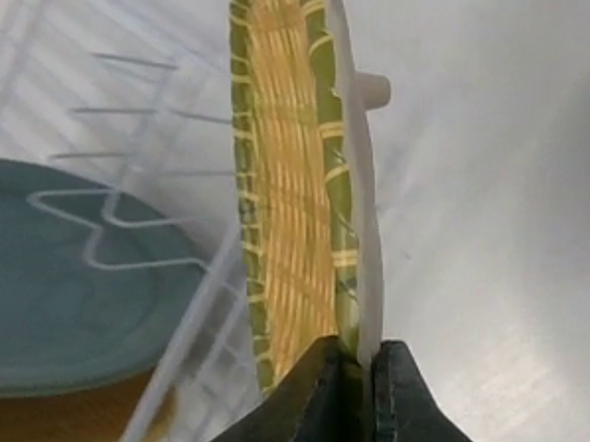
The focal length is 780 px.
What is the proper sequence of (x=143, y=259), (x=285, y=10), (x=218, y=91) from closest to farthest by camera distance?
(x=285, y=10)
(x=143, y=259)
(x=218, y=91)

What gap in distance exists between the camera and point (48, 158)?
1.991 ft

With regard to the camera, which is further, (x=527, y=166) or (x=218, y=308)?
(x=218, y=308)

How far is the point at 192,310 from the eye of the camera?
43.9 centimetres

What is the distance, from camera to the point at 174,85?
54.8 centimetres

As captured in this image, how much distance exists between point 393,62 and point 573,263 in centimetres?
15.6

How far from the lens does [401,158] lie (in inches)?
16.99

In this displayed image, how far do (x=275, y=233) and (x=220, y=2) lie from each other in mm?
329

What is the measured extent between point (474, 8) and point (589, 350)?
0.626 feet

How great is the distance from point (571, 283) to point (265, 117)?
0.201m

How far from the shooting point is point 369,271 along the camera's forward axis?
138mm

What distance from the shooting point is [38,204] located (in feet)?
1.606

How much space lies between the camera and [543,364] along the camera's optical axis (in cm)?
36.8

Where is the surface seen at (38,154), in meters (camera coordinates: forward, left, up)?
(0.632, 0.197, 0.050)

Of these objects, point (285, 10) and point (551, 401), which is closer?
point (285, 10)

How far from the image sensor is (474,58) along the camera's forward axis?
41.1 cm

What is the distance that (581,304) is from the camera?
0.360 m

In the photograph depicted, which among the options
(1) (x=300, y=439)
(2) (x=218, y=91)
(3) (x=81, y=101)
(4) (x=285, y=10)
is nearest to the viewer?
(1) (x=300, y=439)

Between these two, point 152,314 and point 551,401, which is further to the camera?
point 152,314

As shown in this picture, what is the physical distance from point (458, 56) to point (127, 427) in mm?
266

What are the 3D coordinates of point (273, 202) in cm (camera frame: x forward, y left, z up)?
(23.8, 0.6, 0.5)

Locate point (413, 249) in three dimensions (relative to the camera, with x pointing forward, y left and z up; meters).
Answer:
(0.421, -0.065, -0.016)

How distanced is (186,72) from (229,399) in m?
0.221
